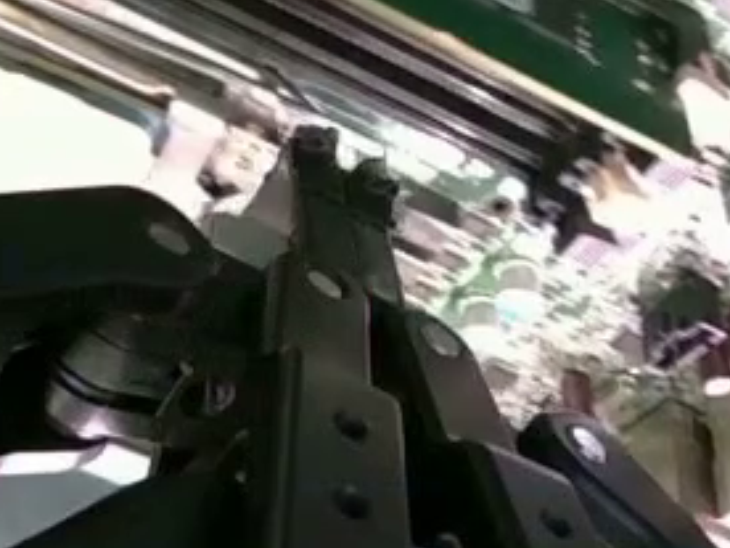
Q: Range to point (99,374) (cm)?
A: 10.6 cm
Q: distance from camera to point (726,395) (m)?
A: 0.219 m
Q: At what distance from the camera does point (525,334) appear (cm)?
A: 21.5 cm
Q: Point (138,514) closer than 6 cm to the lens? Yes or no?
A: no
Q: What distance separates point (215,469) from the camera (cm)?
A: 8.8 cm
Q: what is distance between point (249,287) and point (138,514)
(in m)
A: 0.047 m
